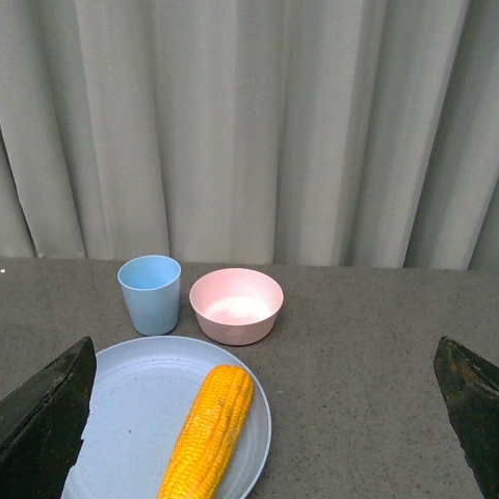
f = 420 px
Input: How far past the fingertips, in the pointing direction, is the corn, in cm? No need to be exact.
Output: 14
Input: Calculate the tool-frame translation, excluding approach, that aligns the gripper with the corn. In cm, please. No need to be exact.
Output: 2 to the left, 24 down
